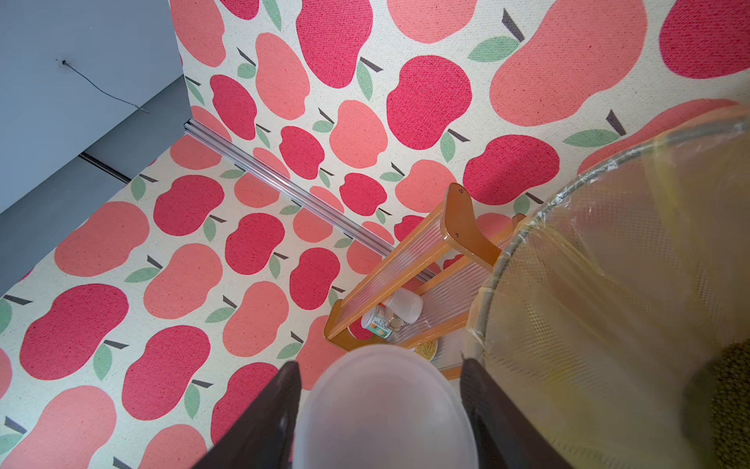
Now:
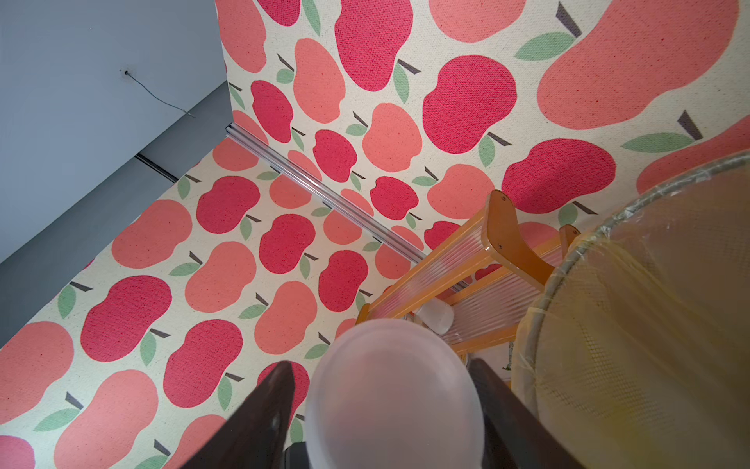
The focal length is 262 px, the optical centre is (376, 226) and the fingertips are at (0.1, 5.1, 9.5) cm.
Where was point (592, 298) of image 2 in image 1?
[533, 276]
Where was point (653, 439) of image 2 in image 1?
[583, 393]
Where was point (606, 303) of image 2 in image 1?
[544, 279]
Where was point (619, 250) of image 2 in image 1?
[553, 232]
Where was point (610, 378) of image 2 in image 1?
[549, 345]
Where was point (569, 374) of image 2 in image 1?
[514, 344]
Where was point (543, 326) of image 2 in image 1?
[492, 303]
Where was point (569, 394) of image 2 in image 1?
[514, 361]
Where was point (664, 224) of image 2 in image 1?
[587, 208]
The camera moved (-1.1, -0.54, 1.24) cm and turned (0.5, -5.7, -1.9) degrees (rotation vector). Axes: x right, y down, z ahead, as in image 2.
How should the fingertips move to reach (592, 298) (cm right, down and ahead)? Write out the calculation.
Same point in image 1: (533, 276)
Lens distortion: small
Corrected for the turn = (533, 276) rotated by (-0.5, 5.7, 1.9) degrees = (569, 288)
Parallax in x = 569 - 592 = -23 px
Pixels from centre = 569 - 376 = 193 px
Depth = (focal length · move right - pixels from centre · move ahead) / parallax = (262 · (-1.1) - 193 · 1.24) / (-23) = (-288.2 - 239.32) / (-23) = -527.52 / (-23) = 22.9 cm
Right of the camera ≈ 18.8 cm
Down from the camera ≈ 5.9 cm
From the fingertips = (right, down, depth) - fingertips = (18.8, 5.9, 22.9) - (0.1, 5.1, 9.5) = (18.7, 0.8, 13.4) cm
Between the fingers? no
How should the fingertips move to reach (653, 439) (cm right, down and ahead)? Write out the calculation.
Same point in image 1: (583, 393)
Lens distortion: small
Corrected for the turn = (583, 393) rotated by (-0.5, 5.7, 1.9) degrees = (624, 419)
Parallax in x = 624 - 653 = -29 px
Pixels from centre = 624 - 376 = 248 px
Depth = (focal length · move right - pixels from centre · move ahead) / parallax = (262 · (-1.1) - 248 · 1.24) / (-29) = (-288.2 - 307.52) / (-29) = -595.72 / (-29) = 20.5 cm
Right of the camera ≈ 21.6 cm
Down from the camera ≈ 15.5 cm
From the fingertips = (right, down, depth) - fingertips = (21.6, 15.5, 20.5) - (0.1, 5.1, 9.5) = (21.5, 10.4, 11.0) cm
Between the fingers? no
